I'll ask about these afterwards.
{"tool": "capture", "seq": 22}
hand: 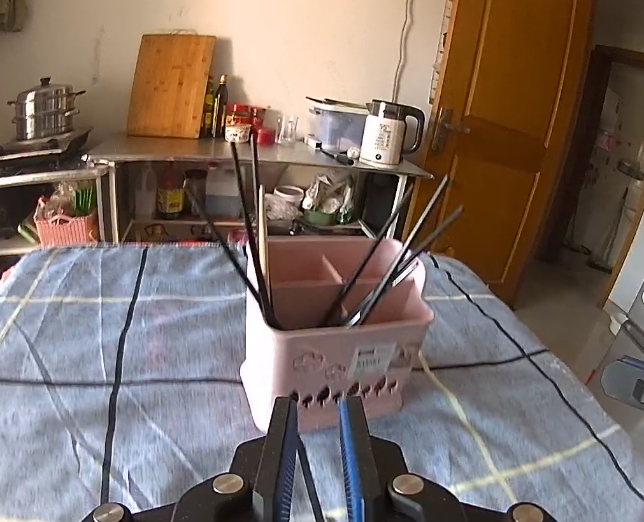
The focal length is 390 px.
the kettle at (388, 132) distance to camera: 1303 mm
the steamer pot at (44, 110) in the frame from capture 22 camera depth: 1042 mm
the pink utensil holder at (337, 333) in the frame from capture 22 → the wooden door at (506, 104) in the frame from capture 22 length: 1581 mm
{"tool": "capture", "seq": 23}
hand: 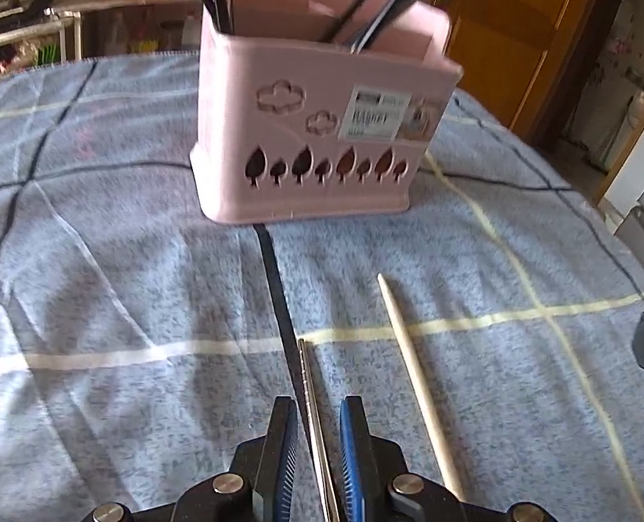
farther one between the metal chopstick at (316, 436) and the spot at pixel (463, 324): the spot at pixel (463, 324)
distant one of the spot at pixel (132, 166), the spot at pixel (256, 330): the spot at pixel (132, 166)
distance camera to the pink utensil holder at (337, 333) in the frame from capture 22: 288 mm
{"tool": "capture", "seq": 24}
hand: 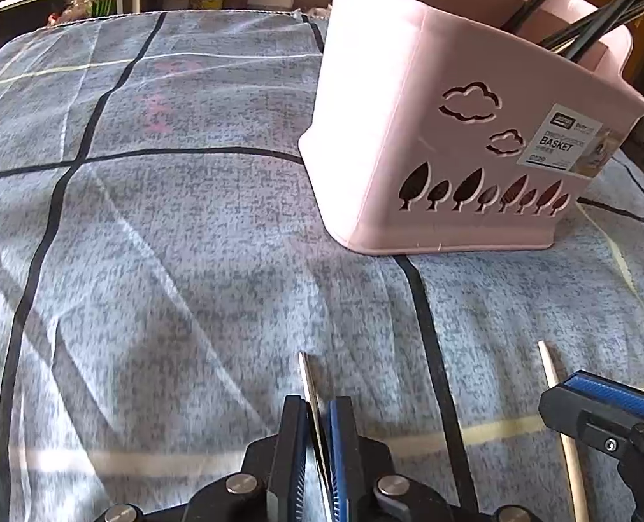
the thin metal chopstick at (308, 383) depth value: 127 mm
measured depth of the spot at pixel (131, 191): 171 mm
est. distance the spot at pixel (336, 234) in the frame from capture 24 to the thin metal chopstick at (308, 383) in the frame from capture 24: 74 mm
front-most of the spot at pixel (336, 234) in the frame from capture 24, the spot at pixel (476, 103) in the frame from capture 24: the spot at pixel (476, 103) in the frame from capture 24
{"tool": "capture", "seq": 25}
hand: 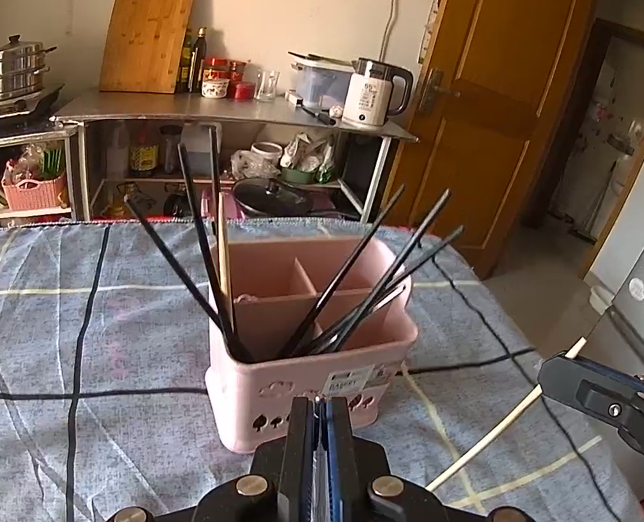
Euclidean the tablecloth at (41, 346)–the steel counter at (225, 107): 1083 mm
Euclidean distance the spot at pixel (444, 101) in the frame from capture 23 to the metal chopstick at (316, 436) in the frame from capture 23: 205 mm
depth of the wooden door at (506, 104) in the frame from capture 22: 1454 mm
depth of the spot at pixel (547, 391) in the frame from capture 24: 134 mm
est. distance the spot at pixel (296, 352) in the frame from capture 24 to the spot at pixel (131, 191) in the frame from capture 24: 112 mm
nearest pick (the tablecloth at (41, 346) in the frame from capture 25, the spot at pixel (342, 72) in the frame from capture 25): the tablecloth at (41, 346) in the frame from capture 25
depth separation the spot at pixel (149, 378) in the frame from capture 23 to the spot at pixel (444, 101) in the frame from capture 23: 78 mm
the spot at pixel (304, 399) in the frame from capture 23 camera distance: 157 mm
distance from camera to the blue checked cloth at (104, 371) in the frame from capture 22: 338 mm
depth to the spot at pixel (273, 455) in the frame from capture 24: 88 mm
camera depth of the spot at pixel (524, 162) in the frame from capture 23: 420 mm
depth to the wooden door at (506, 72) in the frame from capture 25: 1366 mm
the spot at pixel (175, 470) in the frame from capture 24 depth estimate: 101 mm
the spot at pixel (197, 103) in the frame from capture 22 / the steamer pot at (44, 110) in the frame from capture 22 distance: 609 mm
